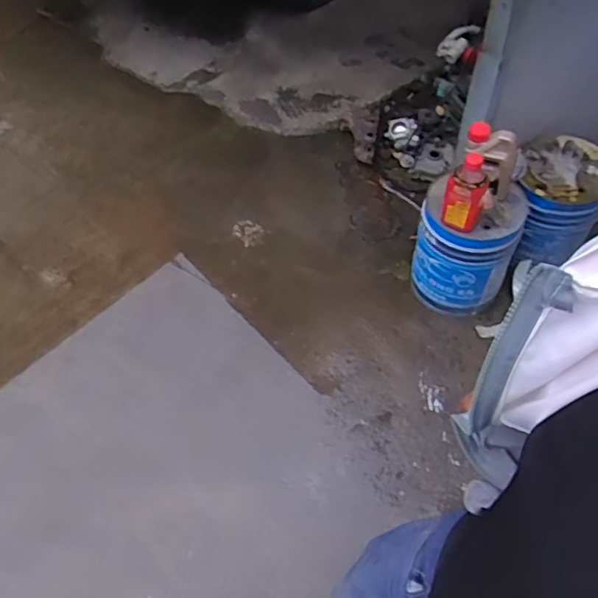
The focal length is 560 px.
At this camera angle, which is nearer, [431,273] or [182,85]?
[431,273]

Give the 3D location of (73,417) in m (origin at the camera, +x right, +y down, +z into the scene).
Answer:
(-0.653, 0.344, 1.624)

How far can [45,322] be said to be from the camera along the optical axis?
2.084 m

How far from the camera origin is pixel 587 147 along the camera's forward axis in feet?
5.418

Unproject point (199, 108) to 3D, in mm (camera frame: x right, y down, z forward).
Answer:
(-464, -891, 2628)

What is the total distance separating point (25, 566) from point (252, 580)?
56.2 centimetres

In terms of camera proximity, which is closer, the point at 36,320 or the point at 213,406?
the point at 213,406

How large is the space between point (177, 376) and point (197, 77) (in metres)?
1.631

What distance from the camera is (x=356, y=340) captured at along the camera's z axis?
173.2 cm

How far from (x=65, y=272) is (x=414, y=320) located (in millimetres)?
1274

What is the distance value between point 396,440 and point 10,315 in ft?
4.723

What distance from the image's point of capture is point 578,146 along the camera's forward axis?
1.641 meters

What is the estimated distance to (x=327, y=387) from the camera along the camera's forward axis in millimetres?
1652

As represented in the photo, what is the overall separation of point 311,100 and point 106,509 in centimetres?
195.5

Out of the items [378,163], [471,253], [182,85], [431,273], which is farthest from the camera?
[182,85]

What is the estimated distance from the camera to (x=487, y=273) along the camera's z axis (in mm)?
1602

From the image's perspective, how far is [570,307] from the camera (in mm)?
293

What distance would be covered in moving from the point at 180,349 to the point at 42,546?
63.2 cm

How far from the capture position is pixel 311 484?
1485 millimetres

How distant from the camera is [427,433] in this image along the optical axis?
1553mm

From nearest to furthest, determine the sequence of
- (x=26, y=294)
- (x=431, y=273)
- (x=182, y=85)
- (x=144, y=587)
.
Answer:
(x=144, y=587) < (x=431, y=273) < (x=26, y=294) < (x=182, y=85)

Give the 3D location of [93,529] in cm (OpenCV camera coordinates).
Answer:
(-53.1, 59.4, 144.8)

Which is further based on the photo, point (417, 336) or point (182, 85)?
point (182, 85)
